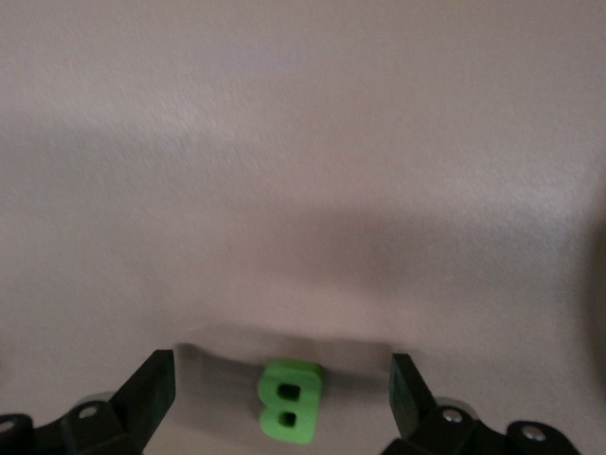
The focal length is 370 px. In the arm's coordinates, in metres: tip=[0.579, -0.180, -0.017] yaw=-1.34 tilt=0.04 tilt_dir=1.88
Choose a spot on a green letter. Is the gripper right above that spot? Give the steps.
Green letter: pixel (288, 397)
Going straight down, the gripper lands at: (282, 370)
Offset right in the image ≈ 0.004 m
Offset up in the image ≈ -0.003 m
Image right, in the arm's axes = (cos(yaw), sin(yaw)) = (cos(-1.34), sin(-1.34)) = (0.229, -0.973)
Image up, in the arm's axes = (-sin(yaw), cos(yaw)) = (0.973, 0.229)
Move = offset right * image right + offset up * image up = 0.004 * (0.229, -0.973) + (-0.003) * (0.973, 0.229) = (-0.002, -0.005) m
Goal = tip + move = (0.579, -0.180) + (-0.002, -0.005) = (0.577, -0.185) m
Length of the move = sqrt((-0.002)^2 + (-0.005)^2) = 0.005 m
Lined up (within 0.02 m)? 0.005 < 0.02, so yes
